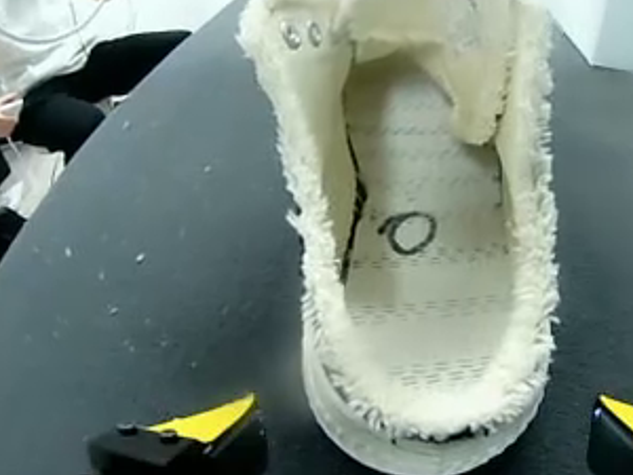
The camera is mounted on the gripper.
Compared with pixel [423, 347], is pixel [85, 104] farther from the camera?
yes

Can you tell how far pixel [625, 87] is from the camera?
26.8 cm

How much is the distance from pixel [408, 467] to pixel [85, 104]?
118.9 cm

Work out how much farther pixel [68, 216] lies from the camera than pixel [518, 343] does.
14.3 cm

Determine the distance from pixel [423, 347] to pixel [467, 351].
1.4 cm

